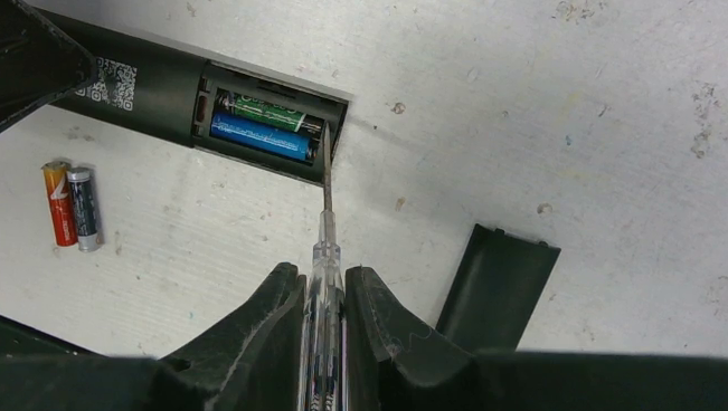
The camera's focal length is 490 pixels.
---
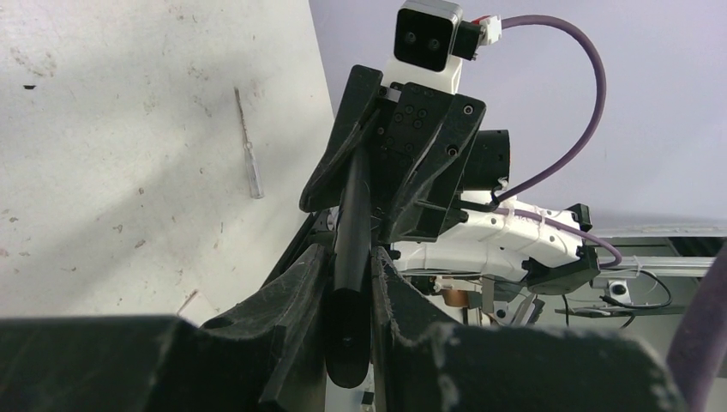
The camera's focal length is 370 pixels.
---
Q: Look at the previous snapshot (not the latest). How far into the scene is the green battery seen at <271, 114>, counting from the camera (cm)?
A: 20 centimeters
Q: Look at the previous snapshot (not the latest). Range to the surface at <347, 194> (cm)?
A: 22 centimeters
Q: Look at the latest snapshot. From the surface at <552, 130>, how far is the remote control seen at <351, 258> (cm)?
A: 76 centimeters
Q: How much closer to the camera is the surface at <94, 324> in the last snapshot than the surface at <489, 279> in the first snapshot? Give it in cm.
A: 19 centimeters
